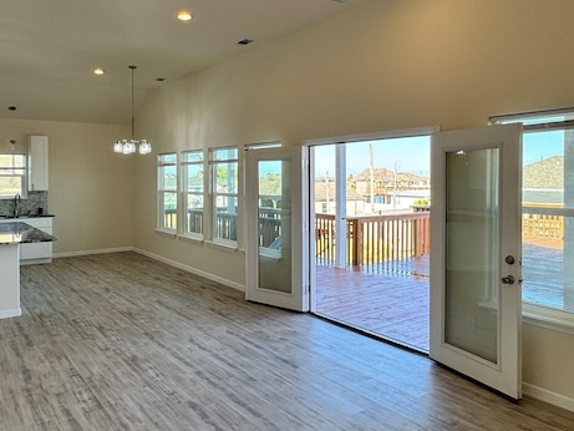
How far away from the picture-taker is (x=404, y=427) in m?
3.07

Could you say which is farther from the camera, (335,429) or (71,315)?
(71,315)

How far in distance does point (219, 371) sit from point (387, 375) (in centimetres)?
143

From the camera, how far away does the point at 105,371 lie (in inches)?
154

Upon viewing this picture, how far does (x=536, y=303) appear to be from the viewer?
3.60m

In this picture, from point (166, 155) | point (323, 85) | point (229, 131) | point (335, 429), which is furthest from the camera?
point (166, 155)

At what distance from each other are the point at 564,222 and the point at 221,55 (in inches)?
193

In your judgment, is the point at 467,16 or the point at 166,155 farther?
the point at 166,155

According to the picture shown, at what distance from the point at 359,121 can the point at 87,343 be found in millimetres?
3630

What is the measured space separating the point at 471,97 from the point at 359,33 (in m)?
1.51

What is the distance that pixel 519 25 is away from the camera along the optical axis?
3.38 meters

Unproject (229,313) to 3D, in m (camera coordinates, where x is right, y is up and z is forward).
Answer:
(-0.72, -1.20, 5.59)

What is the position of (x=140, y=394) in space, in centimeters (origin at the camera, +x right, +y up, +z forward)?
(-115, -138, 352)

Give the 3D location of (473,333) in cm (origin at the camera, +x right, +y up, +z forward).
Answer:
(156, -97, 385)

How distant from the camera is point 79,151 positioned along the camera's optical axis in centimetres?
950

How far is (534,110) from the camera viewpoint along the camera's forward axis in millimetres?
3370

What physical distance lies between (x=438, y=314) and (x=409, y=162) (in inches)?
262

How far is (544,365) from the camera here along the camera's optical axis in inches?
137

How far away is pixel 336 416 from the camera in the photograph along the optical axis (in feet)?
10.5

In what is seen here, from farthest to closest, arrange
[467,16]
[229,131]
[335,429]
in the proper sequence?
[229,131], [467,16], [335,429]

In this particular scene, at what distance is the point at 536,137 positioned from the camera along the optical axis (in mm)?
3505

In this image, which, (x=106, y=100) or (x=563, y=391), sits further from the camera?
(x=106, y=100)

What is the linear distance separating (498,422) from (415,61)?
2997mm
